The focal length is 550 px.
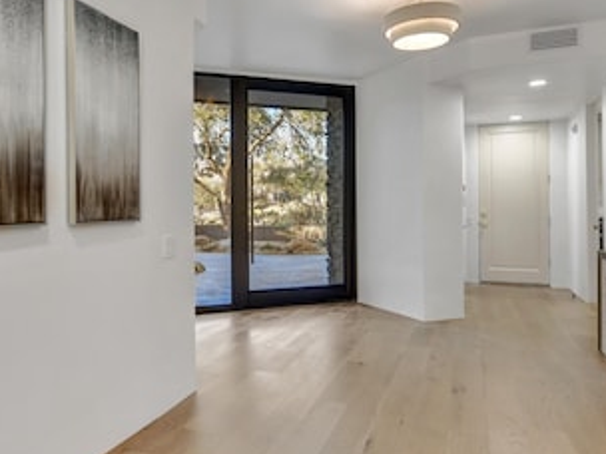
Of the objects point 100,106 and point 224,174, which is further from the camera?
point 224,174

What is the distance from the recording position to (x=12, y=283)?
1810 millimetres

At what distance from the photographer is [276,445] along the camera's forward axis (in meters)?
2.57

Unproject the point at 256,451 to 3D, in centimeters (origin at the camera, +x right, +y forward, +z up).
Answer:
(-23, 250, -100)

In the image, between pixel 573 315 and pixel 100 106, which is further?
pixel 573 315

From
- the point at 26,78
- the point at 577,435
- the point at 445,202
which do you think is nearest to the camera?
the point at 26,78

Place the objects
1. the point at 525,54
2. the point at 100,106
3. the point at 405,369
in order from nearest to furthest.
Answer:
the point at 100,106, the point at 405,369, the point at 525,54

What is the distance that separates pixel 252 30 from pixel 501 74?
2.16 m

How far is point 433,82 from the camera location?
514 centimetres

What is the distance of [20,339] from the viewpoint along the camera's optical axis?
1.85 meters

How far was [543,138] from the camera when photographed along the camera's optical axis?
7.54 metres

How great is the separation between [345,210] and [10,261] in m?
4.63

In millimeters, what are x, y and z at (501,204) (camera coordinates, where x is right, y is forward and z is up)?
(2602, 7729, 331)

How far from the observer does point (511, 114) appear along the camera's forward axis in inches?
273

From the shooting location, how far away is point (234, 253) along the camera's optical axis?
18.3 feet

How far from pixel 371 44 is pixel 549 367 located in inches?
113

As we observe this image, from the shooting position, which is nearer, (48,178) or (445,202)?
(48,178)

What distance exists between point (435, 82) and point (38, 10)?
395 centimetres

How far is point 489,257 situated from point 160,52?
19.9ft

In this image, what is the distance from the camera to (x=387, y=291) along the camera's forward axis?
5.80m

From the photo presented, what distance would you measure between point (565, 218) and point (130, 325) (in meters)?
6.29

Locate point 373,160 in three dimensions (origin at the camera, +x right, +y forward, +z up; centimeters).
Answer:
(72, 593, 72)

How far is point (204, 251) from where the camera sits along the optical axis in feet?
18.0
